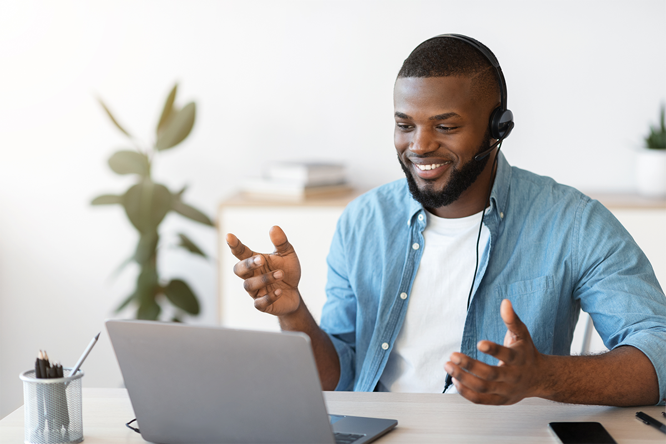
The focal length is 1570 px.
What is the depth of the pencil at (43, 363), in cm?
261.4
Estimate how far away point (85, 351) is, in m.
2.638
